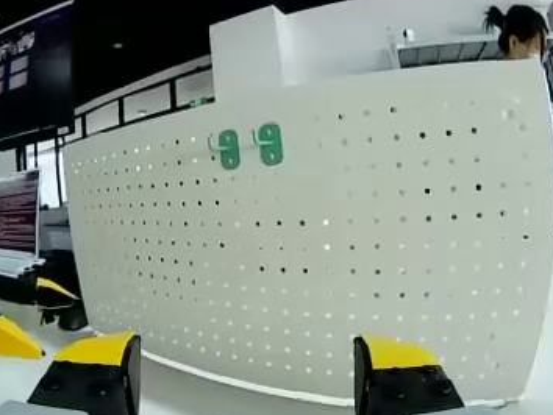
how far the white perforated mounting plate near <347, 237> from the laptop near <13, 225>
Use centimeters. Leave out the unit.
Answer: 87.0
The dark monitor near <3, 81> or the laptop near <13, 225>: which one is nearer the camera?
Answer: dark monitor
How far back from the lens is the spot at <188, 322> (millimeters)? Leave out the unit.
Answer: 431
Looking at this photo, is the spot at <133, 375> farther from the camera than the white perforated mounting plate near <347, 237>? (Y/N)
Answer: N
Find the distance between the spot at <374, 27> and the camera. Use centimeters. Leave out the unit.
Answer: 250.6
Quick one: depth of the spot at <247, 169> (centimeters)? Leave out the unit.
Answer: 36.1
